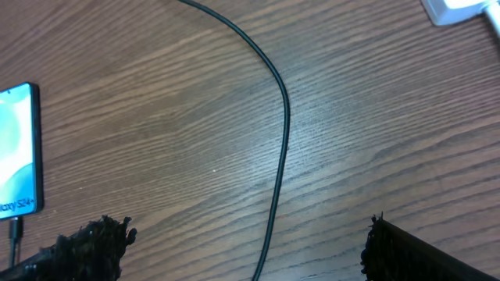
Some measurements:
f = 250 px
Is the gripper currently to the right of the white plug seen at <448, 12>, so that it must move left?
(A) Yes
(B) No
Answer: B
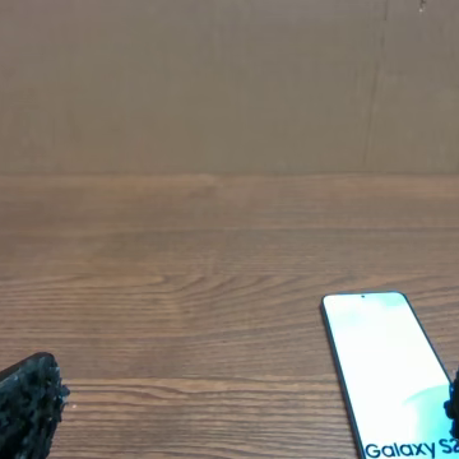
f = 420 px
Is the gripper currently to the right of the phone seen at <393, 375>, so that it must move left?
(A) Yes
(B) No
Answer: B
